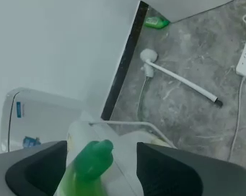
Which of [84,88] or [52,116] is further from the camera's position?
[84,88]

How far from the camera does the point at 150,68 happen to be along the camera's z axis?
0.73 m

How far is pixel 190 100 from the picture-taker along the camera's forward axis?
0.55 metres

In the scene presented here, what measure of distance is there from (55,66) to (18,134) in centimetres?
51.0

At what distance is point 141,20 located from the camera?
845 millimetres

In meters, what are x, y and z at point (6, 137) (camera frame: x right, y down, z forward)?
(-0.412, 0.161, 0.254)

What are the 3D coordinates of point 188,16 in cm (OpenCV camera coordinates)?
(42.9, -48.2, 54.1)

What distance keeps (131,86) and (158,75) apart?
25.0 cm

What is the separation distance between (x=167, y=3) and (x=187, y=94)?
1.718ft

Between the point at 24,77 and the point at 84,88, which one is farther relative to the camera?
the point at 84,88

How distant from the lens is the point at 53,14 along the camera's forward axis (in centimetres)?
50.9

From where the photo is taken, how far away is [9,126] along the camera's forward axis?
25.3 centimetres

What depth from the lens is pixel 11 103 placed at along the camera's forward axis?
243 millimetres

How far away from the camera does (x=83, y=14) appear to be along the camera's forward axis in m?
0.61

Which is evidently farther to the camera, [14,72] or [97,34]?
[97,34]

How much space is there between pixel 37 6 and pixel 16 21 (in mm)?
182

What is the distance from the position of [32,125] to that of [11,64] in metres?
0.54

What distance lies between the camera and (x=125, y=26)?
2.689ft

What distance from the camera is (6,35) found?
14.86 inches

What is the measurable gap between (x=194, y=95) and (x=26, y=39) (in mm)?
1043

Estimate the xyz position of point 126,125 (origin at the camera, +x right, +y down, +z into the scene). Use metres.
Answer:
(0.031, 0.211, 0.859)
